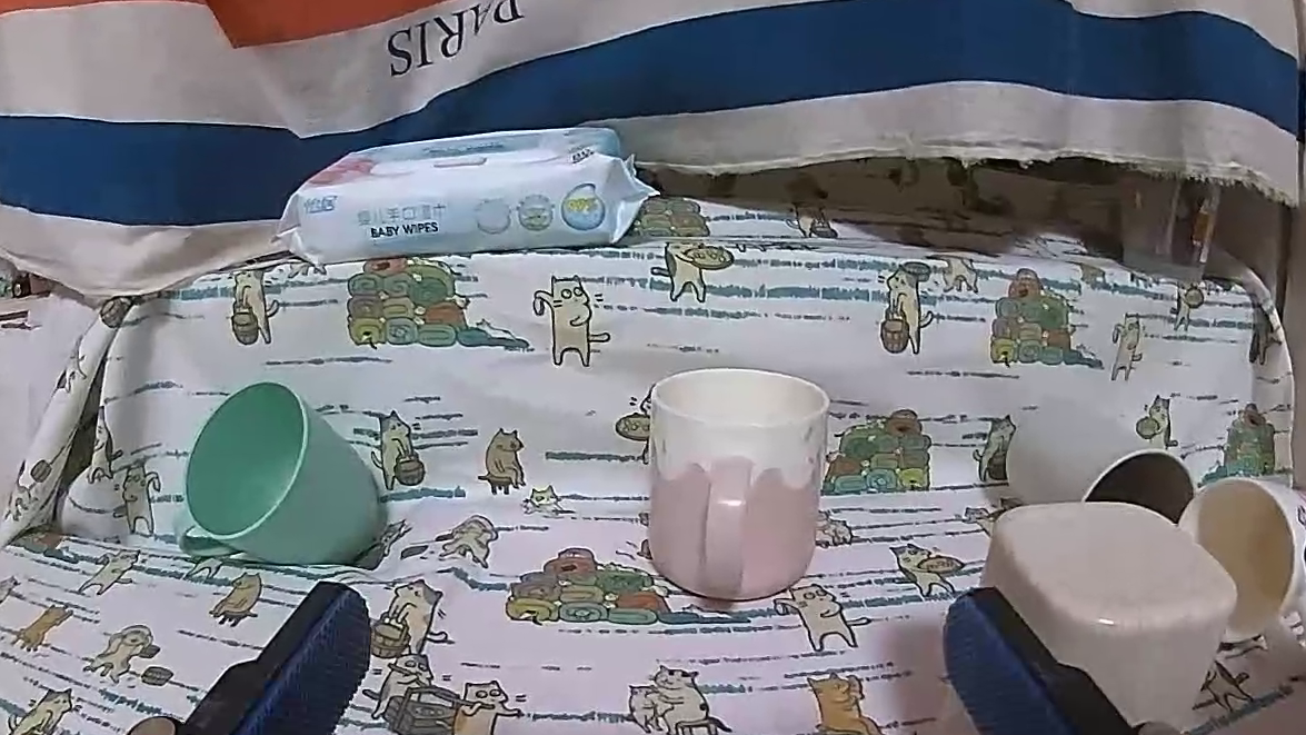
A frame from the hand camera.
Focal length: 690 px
* **distance camera to the pink-and-white mug @ (739,438):** 28 cm.
* **the pink-and-white mug @ (739,438) real width:** 7 cm.
* **the pink-and-white mug @ (739,438) to the green cup @ (257,458) straight line:** 27 cm.
* **the green cup @ (257,458) depth from viewpoint:** 34 cm.
* **the pink-and-white mug @ (739,438) tip-to-tip length:** 12 cm.
